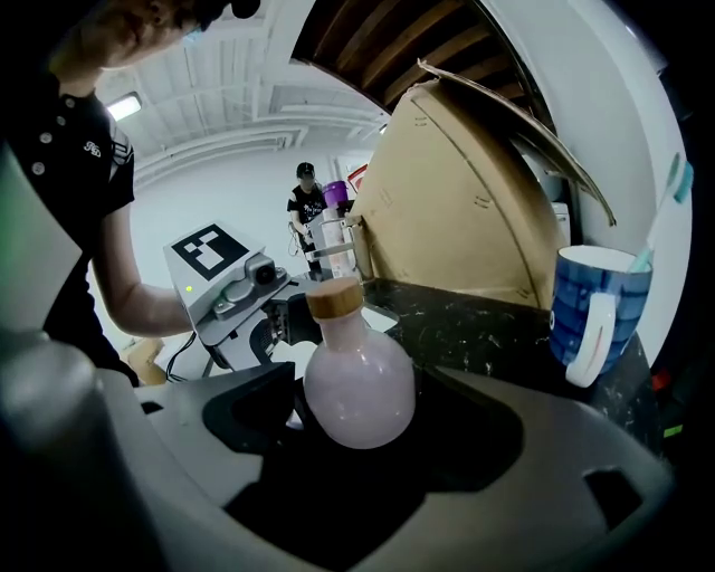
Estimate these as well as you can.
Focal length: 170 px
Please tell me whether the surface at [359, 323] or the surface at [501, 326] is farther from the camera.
The surface at [501, 326], I'd say.

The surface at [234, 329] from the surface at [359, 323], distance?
About 4.1 inches, straight-line.

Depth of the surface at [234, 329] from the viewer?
The camera is 4.5 inches from the surface at [234, 329].

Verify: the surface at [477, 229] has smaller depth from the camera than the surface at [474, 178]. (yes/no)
no

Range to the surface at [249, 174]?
Somewhere near 74.3 inches.

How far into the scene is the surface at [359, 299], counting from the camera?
Around 3.2 inches.

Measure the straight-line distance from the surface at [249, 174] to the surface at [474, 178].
It's about 108.9 inches.

